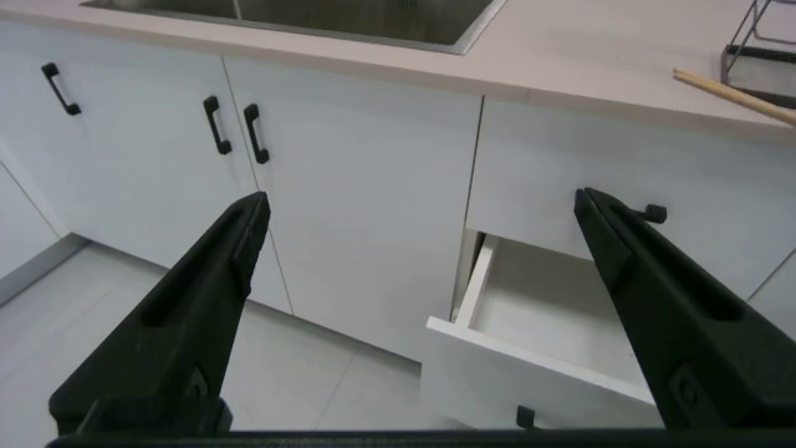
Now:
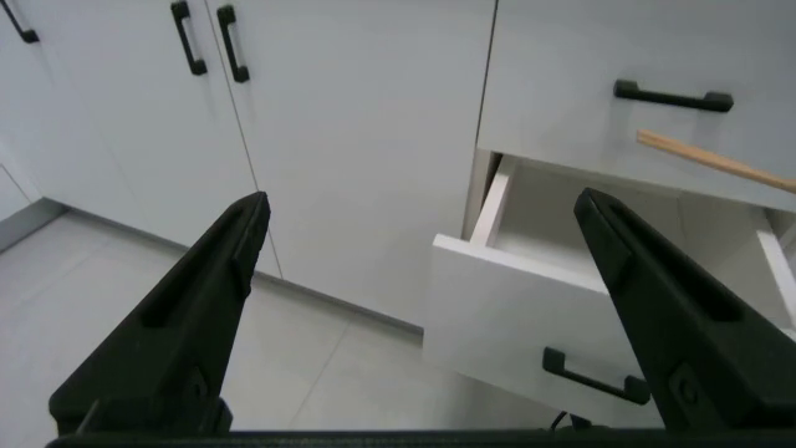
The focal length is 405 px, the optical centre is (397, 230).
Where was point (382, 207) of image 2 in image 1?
[384, 265]
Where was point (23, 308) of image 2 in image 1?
[56, 338]
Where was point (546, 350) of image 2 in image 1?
[519, 407]
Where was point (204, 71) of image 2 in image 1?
[229, 150]
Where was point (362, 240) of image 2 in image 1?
[366, 290]
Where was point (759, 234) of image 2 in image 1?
hidden
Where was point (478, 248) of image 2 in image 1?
[463, 330]
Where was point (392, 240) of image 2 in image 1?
[393, 292]
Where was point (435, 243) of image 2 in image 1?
[428, 325]
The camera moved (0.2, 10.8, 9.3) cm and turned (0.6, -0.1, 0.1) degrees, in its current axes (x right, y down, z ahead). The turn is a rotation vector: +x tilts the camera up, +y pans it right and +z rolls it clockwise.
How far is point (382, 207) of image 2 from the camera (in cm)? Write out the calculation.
In image 1: (384, 265)
Lens distortion: small
With the camera's turn undone = (384, 265) rotated by (-0.6, 0.1, -0.1) degrees = (385, 269)
Disparity in y = 269 - 207 = 62 px
Pixels from centre = 269 - 230 = 39 px
Depth = (focal length · move down - pixels from centre · move ahead) / disparity = (405 · 10.8 - 39 · 9.3) / 62 = (4374 - 362.7) / 62 = 4011.3 / 62 = 64.7 cm
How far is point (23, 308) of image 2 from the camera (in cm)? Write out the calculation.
In image 1: (56, 338)
Lens distortion: small
With the camera's turn undone = (56, 338) rotated by (-0.6, 0.1, -0.1) degrees = (56, 343)
Disparity in y = 343 - 308 = 35 px
Pixels from centre = 343 - 230 = 113 px
Depth = (focal length · move down - pixels from centre · move ahead) / disparity = (405 · 10.8 - 113 · 9.3) / 35 = (4374 - 1050.9) / 35 = 3323.1 / 35 = 94.9 cm
